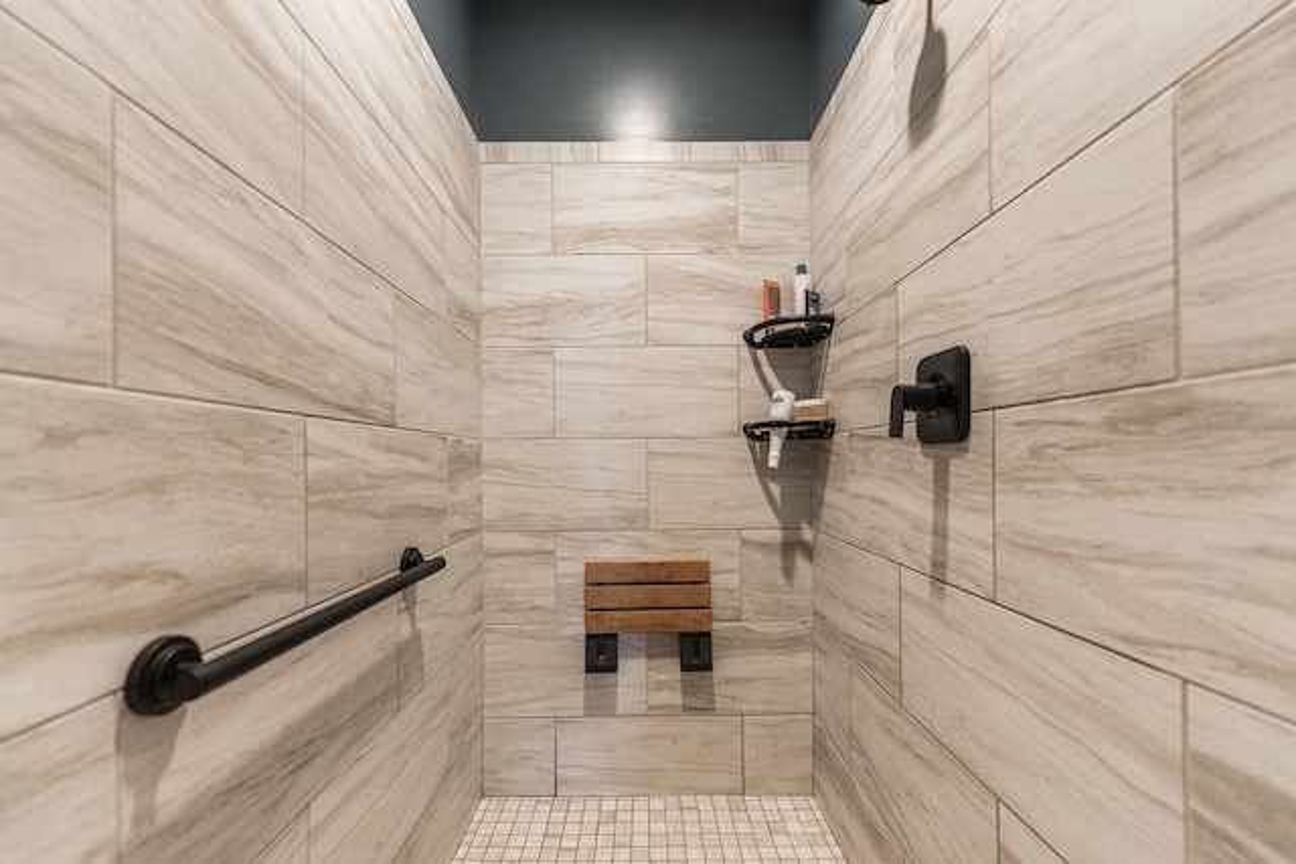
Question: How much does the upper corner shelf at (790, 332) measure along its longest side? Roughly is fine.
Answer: 1 ft

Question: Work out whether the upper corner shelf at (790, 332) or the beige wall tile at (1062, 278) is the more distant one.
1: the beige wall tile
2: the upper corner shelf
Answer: 2: the upper corner shelf

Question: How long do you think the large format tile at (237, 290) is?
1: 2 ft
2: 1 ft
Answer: 1: 2 ft

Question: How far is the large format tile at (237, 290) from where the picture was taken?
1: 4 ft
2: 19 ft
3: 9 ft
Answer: 1: 4 ft

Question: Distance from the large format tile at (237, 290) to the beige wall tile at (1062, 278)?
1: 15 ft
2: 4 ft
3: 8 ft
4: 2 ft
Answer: 2: 4 ft

